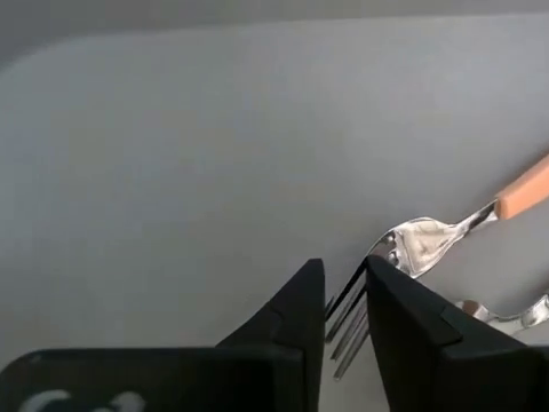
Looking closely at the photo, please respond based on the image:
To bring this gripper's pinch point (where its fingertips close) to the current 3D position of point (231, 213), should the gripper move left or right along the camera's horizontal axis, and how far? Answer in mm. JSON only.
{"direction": "left", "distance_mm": 34}

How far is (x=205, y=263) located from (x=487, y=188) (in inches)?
4.99

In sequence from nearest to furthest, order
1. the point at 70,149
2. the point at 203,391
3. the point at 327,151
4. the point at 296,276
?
1. the point at 203,391
2. the point at 296,276
3. the point at 70,149
4. the point at 327,151

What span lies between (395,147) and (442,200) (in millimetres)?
31

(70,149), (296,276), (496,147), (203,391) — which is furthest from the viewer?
(496,147)

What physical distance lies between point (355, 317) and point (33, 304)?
0.318 feet

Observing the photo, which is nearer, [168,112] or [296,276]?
[296,276]

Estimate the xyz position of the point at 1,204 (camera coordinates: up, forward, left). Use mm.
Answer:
(0, 106, 72)

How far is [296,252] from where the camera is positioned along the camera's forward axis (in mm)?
128

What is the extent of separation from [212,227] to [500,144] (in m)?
0.137

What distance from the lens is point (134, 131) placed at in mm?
118

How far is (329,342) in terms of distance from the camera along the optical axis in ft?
0.416

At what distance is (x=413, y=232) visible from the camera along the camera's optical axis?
139mm

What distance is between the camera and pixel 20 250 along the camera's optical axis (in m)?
0.106

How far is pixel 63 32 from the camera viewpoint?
11.2 centimetres

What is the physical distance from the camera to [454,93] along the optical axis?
0.520 ft

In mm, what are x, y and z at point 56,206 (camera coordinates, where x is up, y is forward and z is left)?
(0, 109, 61)

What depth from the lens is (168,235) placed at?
0.384 feet

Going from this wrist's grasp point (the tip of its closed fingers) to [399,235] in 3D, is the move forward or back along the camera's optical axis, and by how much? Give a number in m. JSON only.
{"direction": "forward", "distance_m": 0.030}

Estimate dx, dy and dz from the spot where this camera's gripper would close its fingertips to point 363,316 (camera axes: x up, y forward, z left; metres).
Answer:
(-0.019, 0.022, -0.011)

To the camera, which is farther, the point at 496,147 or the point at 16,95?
the point at 496,147

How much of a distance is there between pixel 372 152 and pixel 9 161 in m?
0.116

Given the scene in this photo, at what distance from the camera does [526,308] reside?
15.4cm

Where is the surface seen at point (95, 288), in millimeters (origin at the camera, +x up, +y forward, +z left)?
(-24, 110, 50)

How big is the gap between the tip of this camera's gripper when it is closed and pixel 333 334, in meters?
0.032

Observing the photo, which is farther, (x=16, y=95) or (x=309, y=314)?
(x=16, y=95)
